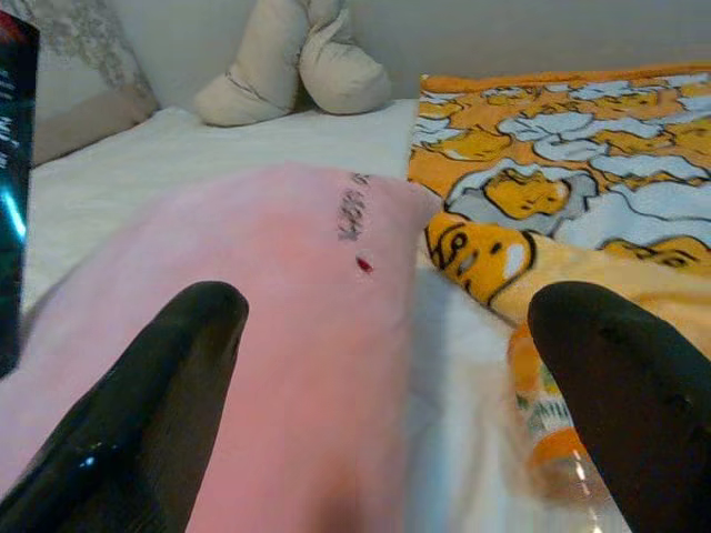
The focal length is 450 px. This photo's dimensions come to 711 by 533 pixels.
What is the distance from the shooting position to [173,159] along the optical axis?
878mm

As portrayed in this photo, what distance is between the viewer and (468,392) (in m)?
0.305

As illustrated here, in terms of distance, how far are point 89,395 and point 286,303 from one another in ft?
0.471

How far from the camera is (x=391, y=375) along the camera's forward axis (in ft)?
0.647

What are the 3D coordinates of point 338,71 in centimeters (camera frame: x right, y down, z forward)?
(-3.3, -42.9, 99.1)

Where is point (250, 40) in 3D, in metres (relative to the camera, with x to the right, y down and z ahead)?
(-0.234, -0.516, 1.027)

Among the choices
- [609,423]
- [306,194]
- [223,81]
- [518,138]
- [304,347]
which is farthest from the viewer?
[223,81]

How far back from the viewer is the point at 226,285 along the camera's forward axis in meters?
0.099

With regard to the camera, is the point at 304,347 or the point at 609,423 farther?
the point at 304,347

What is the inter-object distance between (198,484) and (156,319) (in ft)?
0.098

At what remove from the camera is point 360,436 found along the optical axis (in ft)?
0.554

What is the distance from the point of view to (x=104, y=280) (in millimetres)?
222

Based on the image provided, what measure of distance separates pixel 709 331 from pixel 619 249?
0.167 m

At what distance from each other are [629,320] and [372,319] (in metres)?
0.146

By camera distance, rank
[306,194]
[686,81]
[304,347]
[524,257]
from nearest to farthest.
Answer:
[304,347] < [306,194] < [524,257] < [686,81]

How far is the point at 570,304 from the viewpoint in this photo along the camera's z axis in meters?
0.088

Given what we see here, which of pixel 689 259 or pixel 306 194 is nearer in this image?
pixel 306 194

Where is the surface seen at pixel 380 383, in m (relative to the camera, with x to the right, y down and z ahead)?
(0.011, 0.049, 0.191)

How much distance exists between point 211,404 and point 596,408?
0.070 meters

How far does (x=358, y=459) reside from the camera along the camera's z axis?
0.162 metres

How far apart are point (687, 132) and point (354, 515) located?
2.557 feet

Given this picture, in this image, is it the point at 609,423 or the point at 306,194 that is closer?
the point at 609,423

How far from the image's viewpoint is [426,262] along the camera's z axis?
45.1 centimetres
